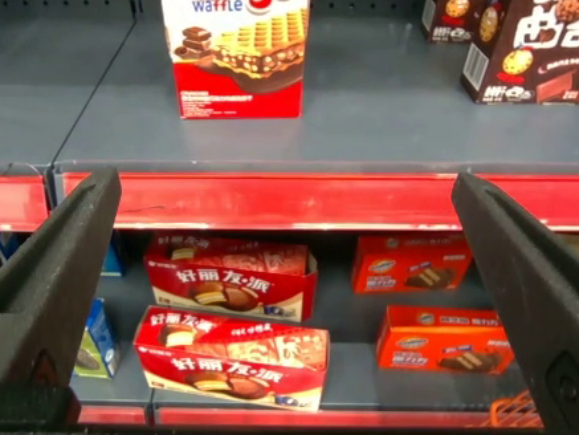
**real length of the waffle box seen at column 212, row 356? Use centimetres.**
It's 23.2 cm long.

